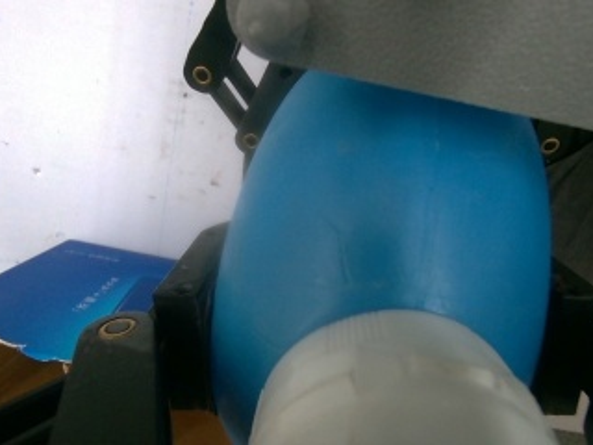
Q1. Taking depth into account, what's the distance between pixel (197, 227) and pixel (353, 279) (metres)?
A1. I get 0.32 metres.

